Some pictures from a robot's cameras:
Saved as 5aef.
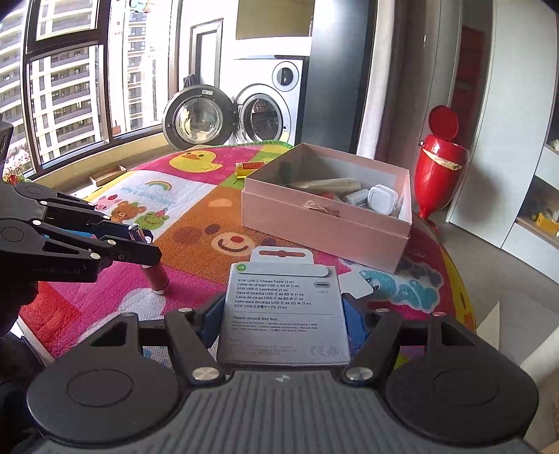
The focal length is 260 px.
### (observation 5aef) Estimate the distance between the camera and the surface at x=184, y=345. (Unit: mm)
It's 69 millimeters away.

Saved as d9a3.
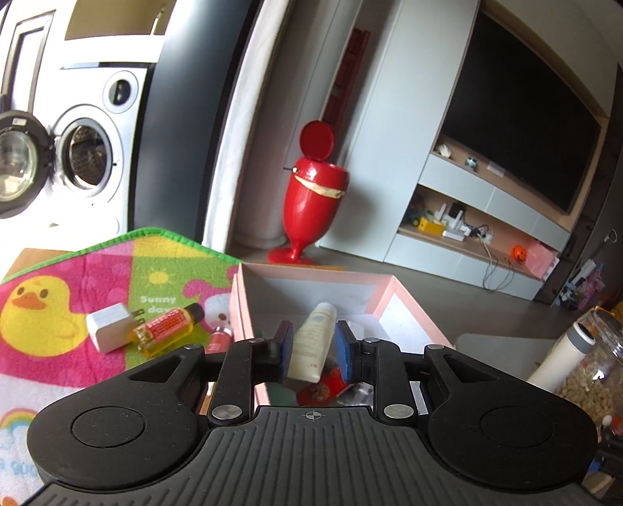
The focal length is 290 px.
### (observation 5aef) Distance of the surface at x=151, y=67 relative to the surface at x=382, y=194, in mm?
Looks like 2423 millimeters.

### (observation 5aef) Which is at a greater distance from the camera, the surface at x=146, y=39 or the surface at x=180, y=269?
I'd go with the surface at x=146, y=39.

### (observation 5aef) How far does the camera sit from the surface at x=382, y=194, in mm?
Looks like 378 millimeters.

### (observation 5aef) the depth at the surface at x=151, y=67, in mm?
1772 millimeters, roughly.

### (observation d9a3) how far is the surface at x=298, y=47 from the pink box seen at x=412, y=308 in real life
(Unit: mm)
My estimate is 1253 millimeters.

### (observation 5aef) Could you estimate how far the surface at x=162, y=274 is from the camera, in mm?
Around 225 millimeters.

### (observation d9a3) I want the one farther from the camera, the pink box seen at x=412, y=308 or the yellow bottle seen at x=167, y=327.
The more distant is the pink box.

